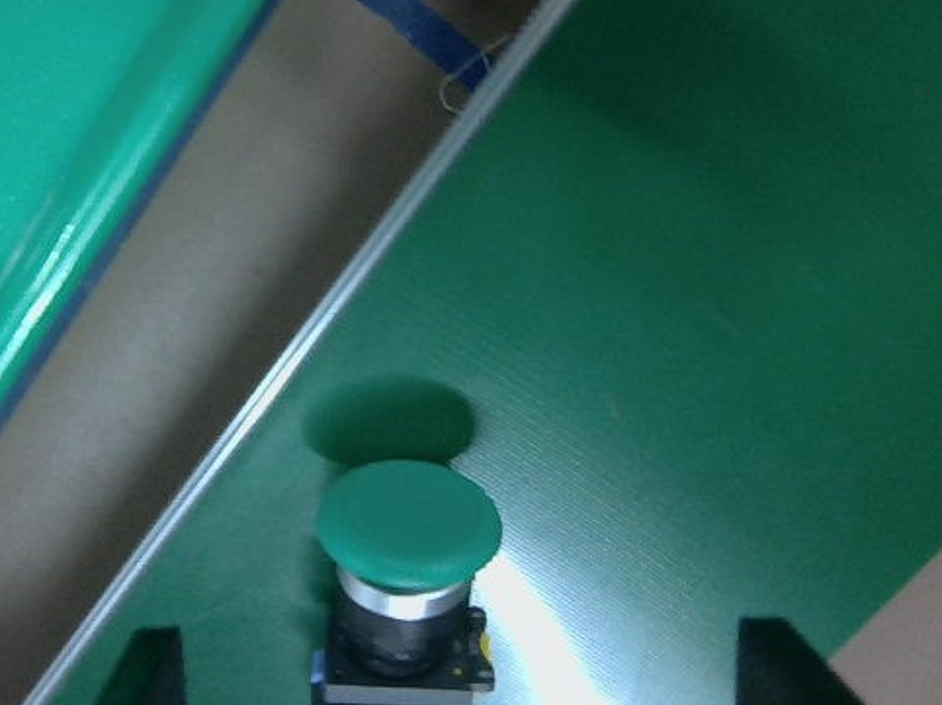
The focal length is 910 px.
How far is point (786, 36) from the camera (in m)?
0.179
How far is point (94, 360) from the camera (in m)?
0.267
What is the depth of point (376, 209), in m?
0.255
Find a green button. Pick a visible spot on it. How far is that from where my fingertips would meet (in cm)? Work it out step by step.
Where the fingertips would meet: at (453, 643), depth ≈ 16.0 cm
Green button: at (411, 526), depth ≈ 19.1 cm
Ahead = object depth - fingertip depth = 19.1 - 16.0 = 3.1 cm
Right of the fingertips ≈ -0.7 cm
Down from the fingertips ≈ -1.4 cm
Straight-line distance = √(ahead² + right² + down²) = √(3.1² + (-0.7)² + (-1.4)²) = 3.5 cm
